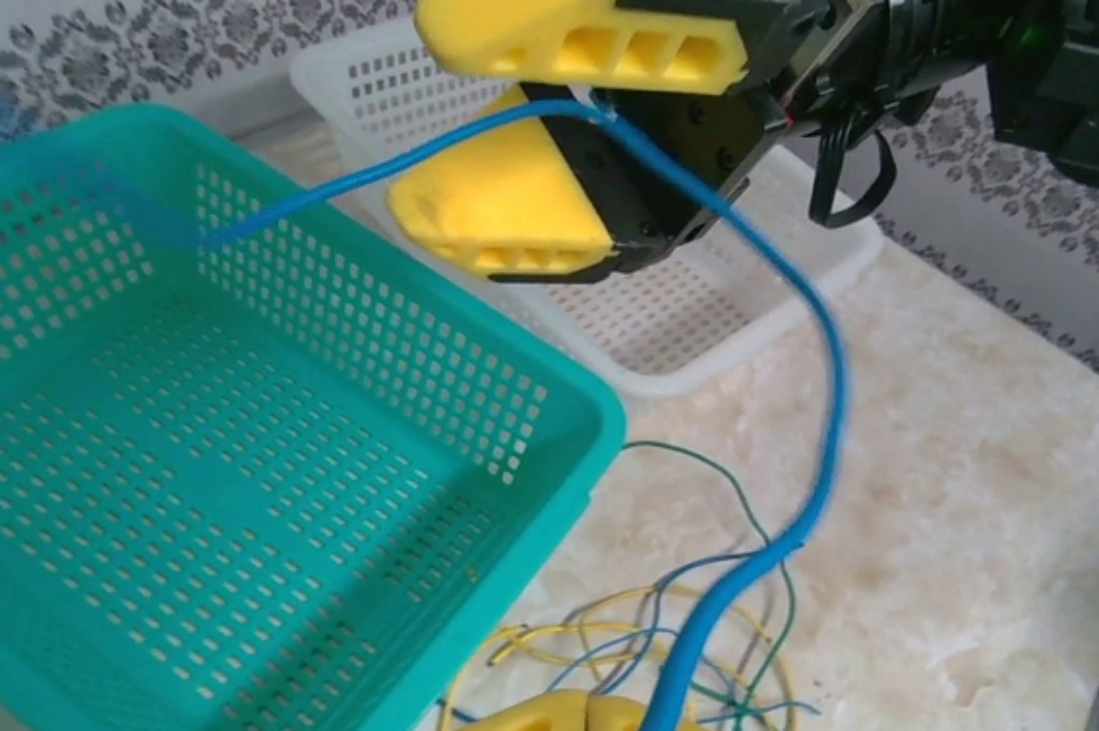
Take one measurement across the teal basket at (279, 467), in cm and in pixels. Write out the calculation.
Physical size ≈ 27.4 cm
Opposite edges: (27, 722), (352, 222)
Size in the image = √((352 − 27)² + (722 − 222)²) = 596 px
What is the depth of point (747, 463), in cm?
51.6
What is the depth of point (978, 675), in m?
0.460
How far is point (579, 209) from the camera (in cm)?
22.0
